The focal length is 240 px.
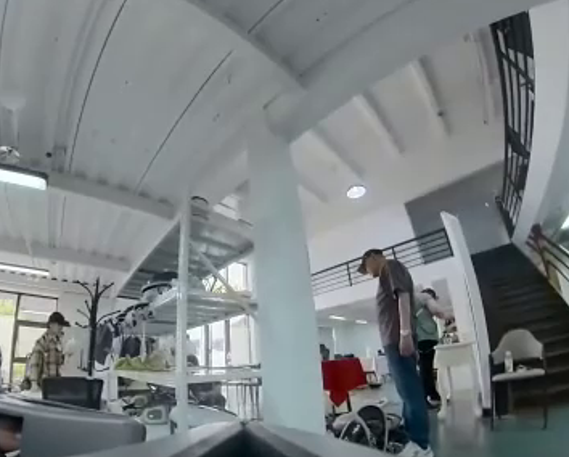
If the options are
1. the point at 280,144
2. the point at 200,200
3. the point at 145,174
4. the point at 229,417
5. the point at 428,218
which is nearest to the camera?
the point at 229,417

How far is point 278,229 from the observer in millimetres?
1320

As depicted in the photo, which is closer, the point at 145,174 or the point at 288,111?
the point at 288,111

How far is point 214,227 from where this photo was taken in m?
1.308

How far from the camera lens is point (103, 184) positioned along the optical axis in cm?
200.7

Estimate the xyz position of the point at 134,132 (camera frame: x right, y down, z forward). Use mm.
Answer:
(-1111, -798, 1683)

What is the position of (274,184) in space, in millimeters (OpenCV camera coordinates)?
(-60, -263, 1477)

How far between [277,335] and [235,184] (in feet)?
4.610

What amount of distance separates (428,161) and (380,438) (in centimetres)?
642.3

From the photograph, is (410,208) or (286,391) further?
(410,208)

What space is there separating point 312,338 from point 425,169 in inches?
247.27

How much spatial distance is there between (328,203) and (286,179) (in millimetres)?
5900

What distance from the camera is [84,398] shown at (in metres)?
1.023

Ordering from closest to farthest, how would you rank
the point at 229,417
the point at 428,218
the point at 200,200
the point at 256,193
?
the point at 229,417 → the point at 200,200 → the point at 256,193 → the point at 428,218

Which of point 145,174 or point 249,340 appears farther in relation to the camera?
point 249,340

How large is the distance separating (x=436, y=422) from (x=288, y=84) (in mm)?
2831

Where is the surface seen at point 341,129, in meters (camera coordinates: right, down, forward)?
(1.228, -2.137, 5.313)

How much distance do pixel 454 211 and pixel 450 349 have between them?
4.632m

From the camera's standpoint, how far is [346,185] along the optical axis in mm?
6668

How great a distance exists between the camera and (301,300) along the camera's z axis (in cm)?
118.8

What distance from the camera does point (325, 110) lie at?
1.580m

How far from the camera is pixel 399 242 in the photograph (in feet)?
19.376

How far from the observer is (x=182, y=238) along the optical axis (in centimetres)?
105.9
